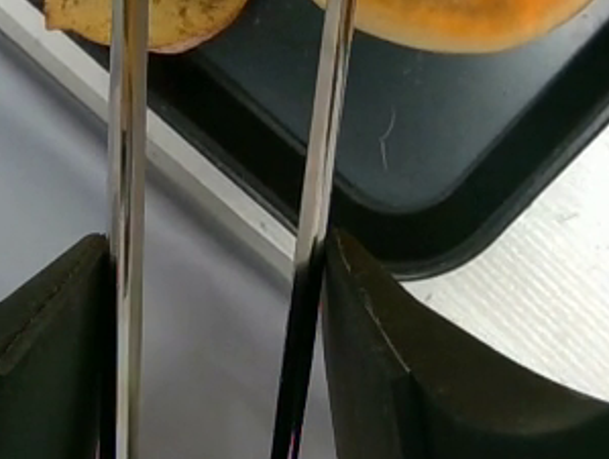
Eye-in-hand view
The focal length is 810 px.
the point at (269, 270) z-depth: 27.6 cm
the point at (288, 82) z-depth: 26.0 cm
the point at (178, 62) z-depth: 26.1 cm
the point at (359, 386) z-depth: 8.3 cm
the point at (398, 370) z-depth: 8.5 cm
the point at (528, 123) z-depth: 24.7 cm
